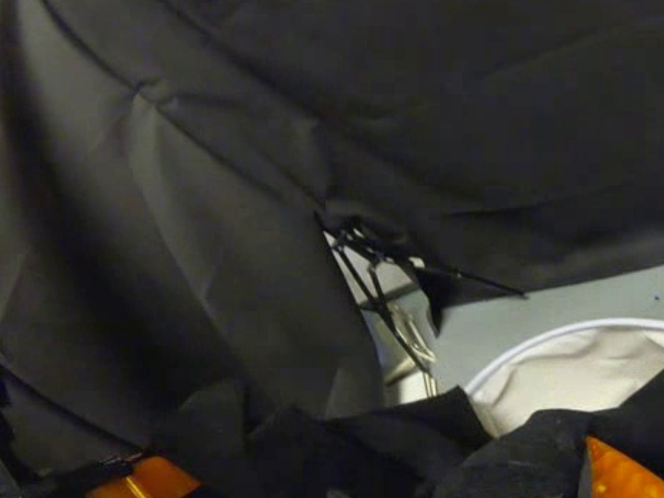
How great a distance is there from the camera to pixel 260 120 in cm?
91.9

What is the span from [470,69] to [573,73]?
176 mm

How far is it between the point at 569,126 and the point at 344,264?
69.2 cm

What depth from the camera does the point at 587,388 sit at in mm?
528

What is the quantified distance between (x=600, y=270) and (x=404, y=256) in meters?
0.50

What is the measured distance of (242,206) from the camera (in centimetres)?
103.1

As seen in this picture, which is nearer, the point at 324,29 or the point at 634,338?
the point at 634,338

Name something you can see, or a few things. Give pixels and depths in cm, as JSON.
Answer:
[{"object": "white laundry hamper", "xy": [569, 368], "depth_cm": 53.5}]

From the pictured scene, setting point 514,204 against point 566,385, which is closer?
point 566,385

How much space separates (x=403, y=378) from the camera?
4.240ft

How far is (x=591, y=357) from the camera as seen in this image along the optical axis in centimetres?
51.4

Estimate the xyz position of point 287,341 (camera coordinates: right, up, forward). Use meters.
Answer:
(-0.117, -0.236, 1.052)

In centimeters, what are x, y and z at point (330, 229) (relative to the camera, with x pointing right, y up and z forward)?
(-0.4, 5.2, 108.6)

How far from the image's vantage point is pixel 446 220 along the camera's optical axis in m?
1.04

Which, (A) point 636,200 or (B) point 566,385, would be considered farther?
(A) point 636,200

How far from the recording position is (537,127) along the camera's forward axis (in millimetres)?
737

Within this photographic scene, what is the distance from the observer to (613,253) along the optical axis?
3.063ft

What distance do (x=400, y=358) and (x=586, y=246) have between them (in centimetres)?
65.2
